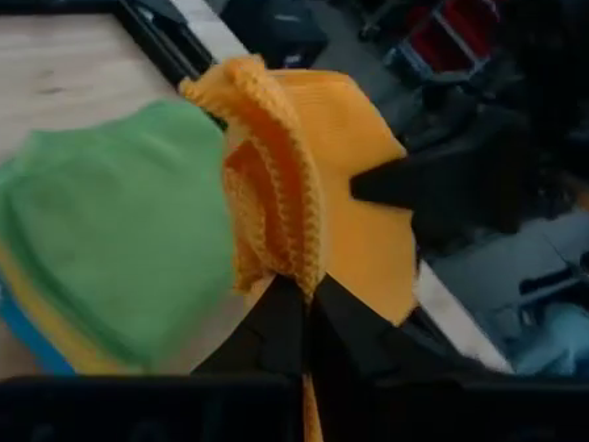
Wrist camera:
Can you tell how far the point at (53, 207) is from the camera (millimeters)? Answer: Approximately 214 millimeters.
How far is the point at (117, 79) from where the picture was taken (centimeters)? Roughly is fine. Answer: It's 37 centimeters away.
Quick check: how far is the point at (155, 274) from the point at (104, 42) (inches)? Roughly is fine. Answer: approx 11 inches
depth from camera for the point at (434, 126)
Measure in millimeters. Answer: I'd say 209 millimeters.
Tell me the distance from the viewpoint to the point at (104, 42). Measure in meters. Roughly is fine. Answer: It's about 0.39 meters away.
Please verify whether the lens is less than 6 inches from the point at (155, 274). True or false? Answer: False.
